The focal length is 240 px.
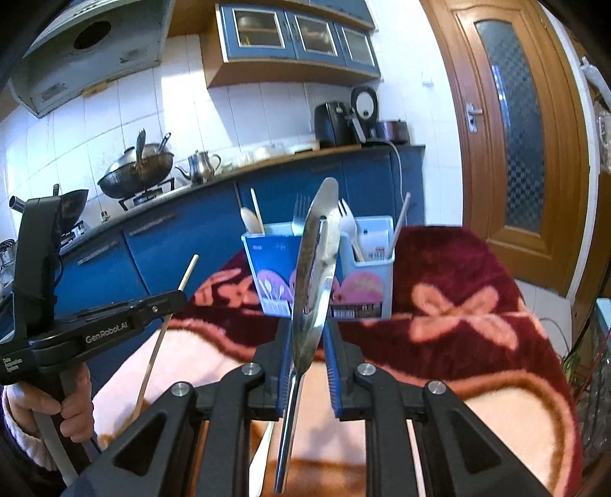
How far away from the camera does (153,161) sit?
1.955ft

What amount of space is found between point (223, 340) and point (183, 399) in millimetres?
247

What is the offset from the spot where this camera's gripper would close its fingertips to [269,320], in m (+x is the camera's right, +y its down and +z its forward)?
(-0.052, 0.040, 0.185)

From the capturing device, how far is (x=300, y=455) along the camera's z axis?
0.470ft

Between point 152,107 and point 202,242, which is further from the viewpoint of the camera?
point 152,107

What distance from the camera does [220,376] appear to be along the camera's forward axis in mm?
236

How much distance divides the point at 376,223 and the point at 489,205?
128.4 centimetres

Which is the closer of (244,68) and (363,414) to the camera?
(363,414)

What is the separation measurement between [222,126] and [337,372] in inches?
50.93

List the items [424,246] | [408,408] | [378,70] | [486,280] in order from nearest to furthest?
[408,408]
[486,280]
[424,246]
[378,70]

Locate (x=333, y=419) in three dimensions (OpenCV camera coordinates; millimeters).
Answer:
(24, 133, 170)

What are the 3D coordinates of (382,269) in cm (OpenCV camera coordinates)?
(8.6, 0.4, 25.3)

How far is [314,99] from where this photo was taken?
4.154ft

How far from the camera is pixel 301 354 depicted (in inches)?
4.42

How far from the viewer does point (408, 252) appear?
41.2 centimetres

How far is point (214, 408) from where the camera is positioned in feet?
0.191

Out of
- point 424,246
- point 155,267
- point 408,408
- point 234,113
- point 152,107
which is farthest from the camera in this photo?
point 234,113

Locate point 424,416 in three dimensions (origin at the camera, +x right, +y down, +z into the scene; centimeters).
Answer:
(4.1, 5.2, 6.1)

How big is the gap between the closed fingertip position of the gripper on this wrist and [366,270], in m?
0.146

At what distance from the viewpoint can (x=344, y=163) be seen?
918mm

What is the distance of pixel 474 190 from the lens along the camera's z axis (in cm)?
108.2

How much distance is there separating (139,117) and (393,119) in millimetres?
1545

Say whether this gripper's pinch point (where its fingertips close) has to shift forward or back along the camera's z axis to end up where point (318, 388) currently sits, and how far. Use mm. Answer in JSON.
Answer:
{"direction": "forward", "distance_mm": 75}

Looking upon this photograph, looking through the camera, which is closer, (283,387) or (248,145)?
(283,387)

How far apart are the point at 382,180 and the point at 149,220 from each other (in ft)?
3.417

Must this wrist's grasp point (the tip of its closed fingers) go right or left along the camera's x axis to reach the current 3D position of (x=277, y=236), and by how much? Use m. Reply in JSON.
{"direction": "left", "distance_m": 0.034}

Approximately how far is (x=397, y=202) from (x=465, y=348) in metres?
1.164
